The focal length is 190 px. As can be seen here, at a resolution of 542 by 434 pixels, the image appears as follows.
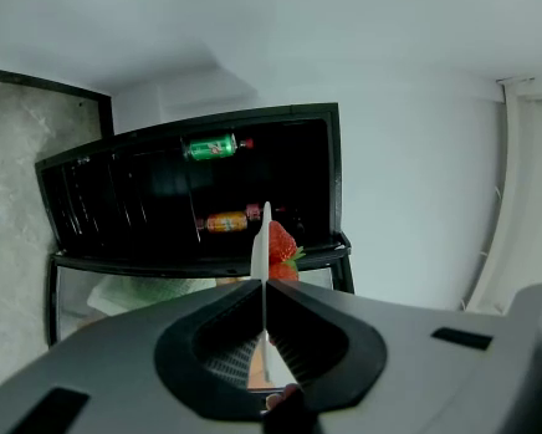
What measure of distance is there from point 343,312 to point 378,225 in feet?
3.231

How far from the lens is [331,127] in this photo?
0.389m

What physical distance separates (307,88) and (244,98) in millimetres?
272

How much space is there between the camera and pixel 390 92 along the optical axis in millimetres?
669

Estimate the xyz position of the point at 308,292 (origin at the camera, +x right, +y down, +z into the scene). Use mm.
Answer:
(19, 38, 91)

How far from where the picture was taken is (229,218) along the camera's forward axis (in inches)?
22.18

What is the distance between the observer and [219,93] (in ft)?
2.134

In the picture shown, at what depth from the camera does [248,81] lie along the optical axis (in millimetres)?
632

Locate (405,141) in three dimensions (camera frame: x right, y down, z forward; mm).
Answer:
(662, -341, 758)

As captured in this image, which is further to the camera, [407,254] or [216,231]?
[407,254]

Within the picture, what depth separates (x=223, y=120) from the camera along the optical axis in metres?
0.369

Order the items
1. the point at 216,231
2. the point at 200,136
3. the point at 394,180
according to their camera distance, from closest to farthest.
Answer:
the point at 200,136, the point at 216,231, the point at 394,180

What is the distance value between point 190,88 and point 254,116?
0.513 m

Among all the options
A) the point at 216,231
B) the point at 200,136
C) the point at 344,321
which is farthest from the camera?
the point at 216,231

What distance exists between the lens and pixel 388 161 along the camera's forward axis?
2.606 ft

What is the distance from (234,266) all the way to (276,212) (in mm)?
226

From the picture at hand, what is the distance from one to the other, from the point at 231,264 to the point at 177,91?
0.741 meters

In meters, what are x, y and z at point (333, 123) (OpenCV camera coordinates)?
(0.148, -0.209, 0.385)

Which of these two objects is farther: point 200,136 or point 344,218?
point 344,218

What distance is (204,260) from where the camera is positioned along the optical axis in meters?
0.483

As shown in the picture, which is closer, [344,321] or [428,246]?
[344,321]

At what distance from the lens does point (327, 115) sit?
0.376m

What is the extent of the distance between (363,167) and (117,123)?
3.998ft
